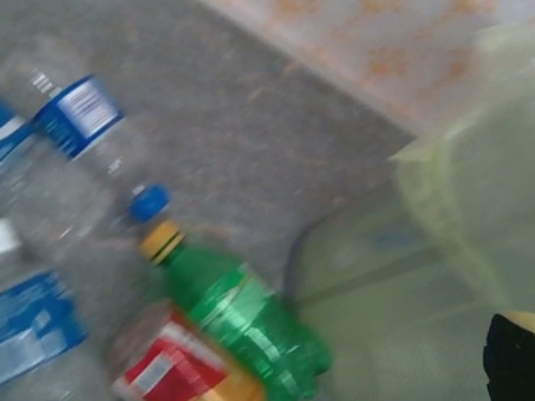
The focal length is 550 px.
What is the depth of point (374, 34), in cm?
63.5
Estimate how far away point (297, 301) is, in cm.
45.5
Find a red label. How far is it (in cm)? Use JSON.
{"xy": [180, 368], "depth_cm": 33.4}
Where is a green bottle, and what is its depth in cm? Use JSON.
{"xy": [213, 286], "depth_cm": 38.4}
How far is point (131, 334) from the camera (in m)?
0.364
